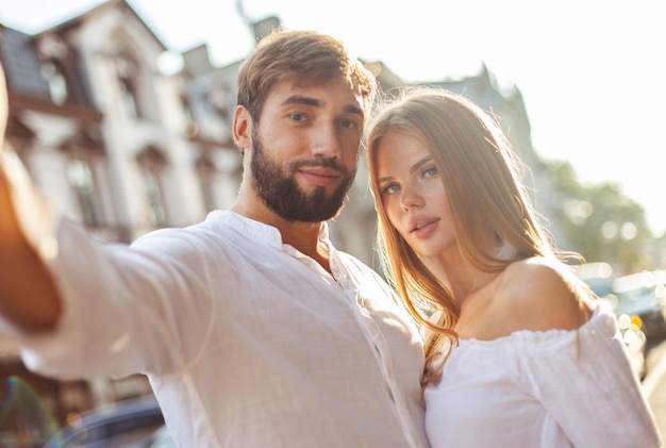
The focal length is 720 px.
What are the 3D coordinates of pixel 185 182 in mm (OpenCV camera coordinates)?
(-4227, -1190, 20656)

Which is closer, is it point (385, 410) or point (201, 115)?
point (385, 410)

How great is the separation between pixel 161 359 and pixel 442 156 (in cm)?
144

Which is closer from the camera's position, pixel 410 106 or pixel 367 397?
pixel 367 397

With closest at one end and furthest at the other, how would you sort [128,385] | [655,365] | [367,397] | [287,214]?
[367,397] < [287,214] < [655,365] < [128,385]

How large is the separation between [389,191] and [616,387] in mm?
1113

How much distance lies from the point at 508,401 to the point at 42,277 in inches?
66.5

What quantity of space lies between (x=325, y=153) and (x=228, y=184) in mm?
20495

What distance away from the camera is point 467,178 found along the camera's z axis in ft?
8.69

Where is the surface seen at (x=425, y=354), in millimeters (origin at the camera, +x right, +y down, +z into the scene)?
(346, 492, 2707)

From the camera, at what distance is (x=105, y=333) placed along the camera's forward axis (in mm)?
1286

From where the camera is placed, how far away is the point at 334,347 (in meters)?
2.05

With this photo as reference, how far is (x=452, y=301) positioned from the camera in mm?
2852

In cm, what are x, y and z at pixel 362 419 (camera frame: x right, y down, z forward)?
(8, 54, 199)

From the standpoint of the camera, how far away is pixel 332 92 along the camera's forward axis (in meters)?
2.45

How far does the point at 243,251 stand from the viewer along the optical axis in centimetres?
211

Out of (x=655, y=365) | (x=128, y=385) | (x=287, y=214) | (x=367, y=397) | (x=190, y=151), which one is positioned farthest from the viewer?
(x=190, y=151)

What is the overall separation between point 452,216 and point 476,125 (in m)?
0.39

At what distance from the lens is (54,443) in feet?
44.4

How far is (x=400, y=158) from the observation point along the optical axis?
2.77 metres

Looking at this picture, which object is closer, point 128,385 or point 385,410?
point 385,410

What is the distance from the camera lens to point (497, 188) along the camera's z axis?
270 cm

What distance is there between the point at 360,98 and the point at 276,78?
329 mm
